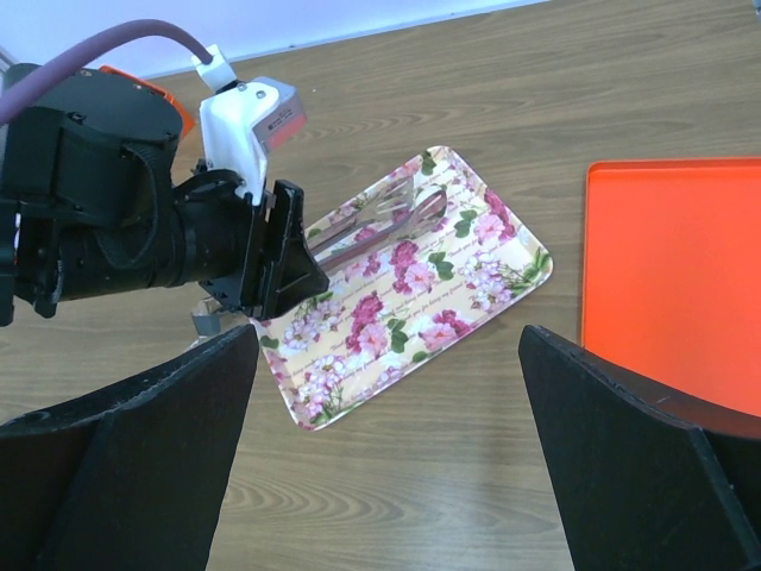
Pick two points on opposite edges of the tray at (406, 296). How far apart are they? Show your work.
Real size: about 29.6 cm
Edges: (268, 360), (503, 205)
Apparent size = sqrt((503 - 268)^2 + (360 - 205)^2) = 282 px
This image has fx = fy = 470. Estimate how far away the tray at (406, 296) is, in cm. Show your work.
Depth = focal length * real size / apparent size = 470 * 29.6 / 282 = 49.3 cm
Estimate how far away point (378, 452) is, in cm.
43.3
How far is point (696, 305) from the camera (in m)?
0.403
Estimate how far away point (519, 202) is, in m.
0.496
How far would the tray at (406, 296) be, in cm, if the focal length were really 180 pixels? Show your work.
Depth = focal length * real size / apparent size = 180 * 29.6 / 282 = 18.9 cm
